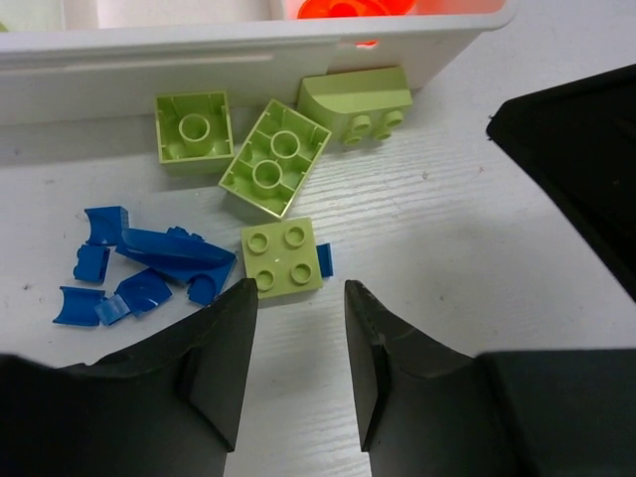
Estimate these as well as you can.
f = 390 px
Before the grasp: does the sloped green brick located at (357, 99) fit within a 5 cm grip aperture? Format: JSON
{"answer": true}
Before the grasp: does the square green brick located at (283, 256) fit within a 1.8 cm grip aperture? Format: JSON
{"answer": false}
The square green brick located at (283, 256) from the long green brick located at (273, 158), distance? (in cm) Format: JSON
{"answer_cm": 4.5}
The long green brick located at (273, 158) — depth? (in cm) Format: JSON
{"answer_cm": 17.6}
